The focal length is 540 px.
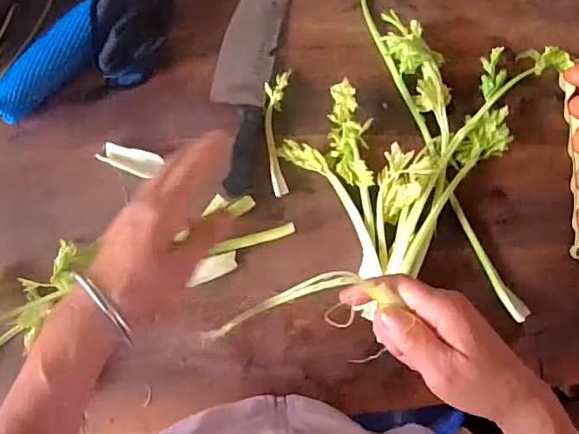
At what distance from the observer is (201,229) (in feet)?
1.076

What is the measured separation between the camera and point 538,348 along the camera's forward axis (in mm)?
610

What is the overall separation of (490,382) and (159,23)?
53.1 centimetres

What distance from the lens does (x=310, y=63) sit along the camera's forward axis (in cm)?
63.6

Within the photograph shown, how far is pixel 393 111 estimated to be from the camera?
2.085 feet

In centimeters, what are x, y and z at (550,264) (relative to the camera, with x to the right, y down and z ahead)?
(33.1, 5.0, 62.3)

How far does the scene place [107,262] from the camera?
0.991ft

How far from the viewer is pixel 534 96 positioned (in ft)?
2.200

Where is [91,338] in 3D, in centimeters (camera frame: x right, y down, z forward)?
(-11.1, 6.4, 27.8)

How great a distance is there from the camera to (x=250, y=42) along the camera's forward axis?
0.631m

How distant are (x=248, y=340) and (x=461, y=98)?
0.400 meters

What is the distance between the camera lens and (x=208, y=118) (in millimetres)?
606

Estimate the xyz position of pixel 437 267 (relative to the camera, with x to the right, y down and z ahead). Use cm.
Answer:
(17.1, 5.5, 60.3)

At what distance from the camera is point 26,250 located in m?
0.593
